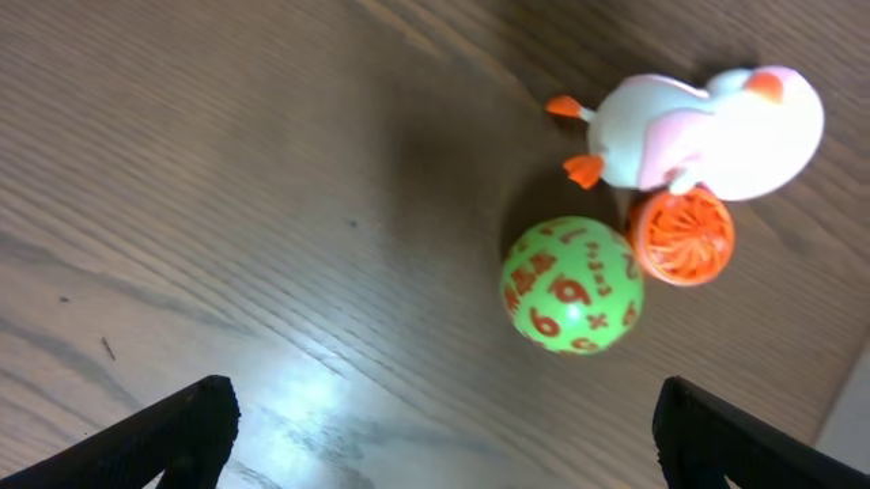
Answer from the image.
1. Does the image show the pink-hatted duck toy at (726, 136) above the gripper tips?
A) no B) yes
B
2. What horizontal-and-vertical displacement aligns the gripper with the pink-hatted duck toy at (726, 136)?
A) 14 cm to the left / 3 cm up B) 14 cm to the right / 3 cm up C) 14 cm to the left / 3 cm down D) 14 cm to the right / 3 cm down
B
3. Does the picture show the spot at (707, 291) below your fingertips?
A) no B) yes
A
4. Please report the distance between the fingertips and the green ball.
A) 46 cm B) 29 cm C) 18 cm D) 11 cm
D
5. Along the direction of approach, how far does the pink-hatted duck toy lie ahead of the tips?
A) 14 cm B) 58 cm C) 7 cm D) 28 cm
A
